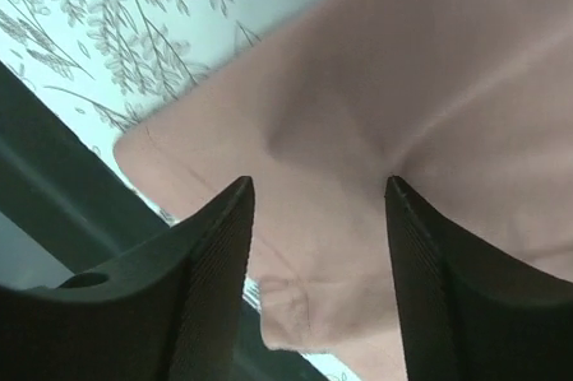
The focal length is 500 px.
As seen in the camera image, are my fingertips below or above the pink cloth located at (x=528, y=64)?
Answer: Below
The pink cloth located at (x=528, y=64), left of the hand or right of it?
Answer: Right
